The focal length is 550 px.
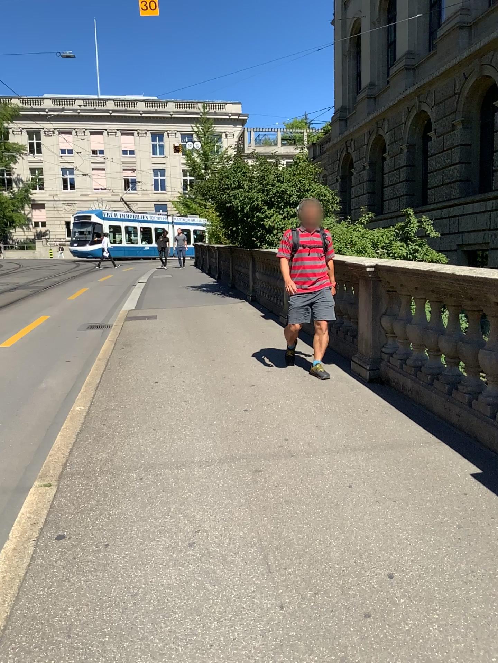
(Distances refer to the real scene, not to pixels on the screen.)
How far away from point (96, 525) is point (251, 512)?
0.75 metres

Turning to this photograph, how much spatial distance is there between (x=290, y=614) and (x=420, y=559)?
2.08ft

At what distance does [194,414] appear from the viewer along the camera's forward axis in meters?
4.18

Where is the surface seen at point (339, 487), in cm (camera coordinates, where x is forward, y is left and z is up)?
(295, -48, -84)

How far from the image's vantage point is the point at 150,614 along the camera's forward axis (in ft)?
6.66

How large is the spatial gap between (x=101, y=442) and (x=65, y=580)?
142 centimetres

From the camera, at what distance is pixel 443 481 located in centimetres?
295

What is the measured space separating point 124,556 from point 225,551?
436 millimetres

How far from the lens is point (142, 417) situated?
409cm

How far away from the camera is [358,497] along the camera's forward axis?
111 inches

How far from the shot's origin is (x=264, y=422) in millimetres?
4008

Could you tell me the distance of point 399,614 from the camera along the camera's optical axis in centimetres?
198

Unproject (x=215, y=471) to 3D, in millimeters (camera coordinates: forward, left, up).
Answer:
(3219, 202, -827)

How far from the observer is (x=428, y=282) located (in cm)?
398

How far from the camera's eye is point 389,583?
2152mm

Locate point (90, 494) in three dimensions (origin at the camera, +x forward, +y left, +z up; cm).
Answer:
(296, 85, -88)

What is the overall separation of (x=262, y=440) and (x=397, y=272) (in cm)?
170
